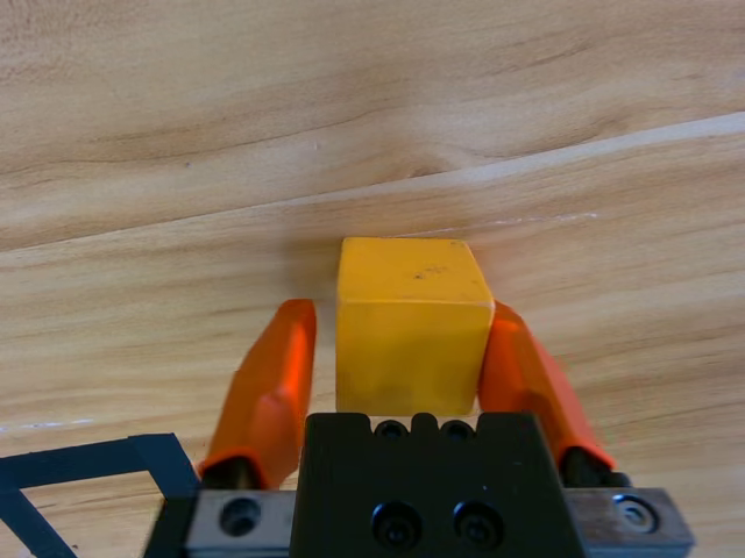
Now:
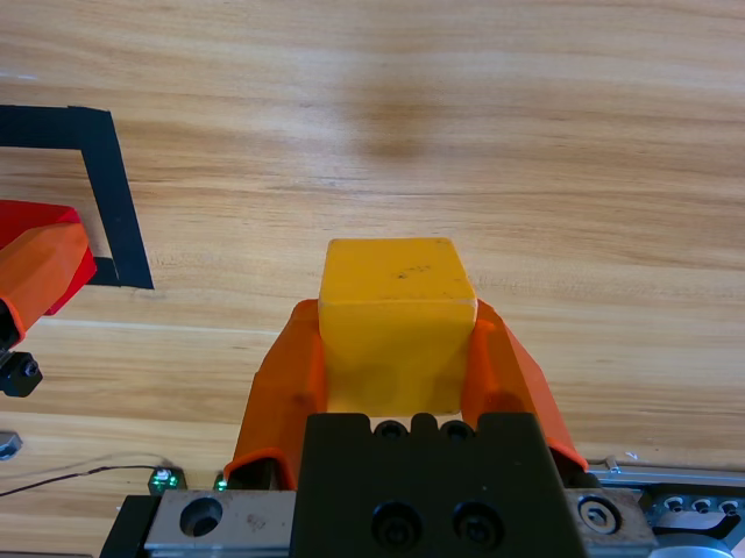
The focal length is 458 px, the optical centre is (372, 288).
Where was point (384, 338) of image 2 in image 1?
moved
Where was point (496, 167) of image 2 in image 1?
[634, 398]
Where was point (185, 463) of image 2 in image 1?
out of view
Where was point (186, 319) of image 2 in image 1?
out of view
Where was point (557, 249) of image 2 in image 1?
[722, 457]
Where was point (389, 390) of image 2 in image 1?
moved
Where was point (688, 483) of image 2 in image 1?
out of view
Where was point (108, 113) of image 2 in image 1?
[172, 434]
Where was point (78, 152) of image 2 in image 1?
[146, 473]
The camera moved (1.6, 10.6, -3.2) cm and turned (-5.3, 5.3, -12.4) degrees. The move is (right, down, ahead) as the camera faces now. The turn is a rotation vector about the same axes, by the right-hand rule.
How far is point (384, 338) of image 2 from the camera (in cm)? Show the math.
Same point in image 1: it moved, so can't triangulate
Estimated depth ≈ 12.2 cm
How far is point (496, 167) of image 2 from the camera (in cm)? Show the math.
Same point in image 1: (634, 398)
Lens distortion: small
Corrected for the turn = (634, 398) rotated by (5.3, -5.3, 12.4) degrees = (553, 396)
Disparity in y = 396 − 167 = 229 px
Pixels from centre = 396 − 288 = 108 px
Depth = (focal length × move down − pixels from centre × move ahead) / disparity = (458 × 10.6 − 108 × (-3.2)) / 229 = (4854.8 − (-345.6)) / 229 = 5200.4 / 229 = 22.7 cm
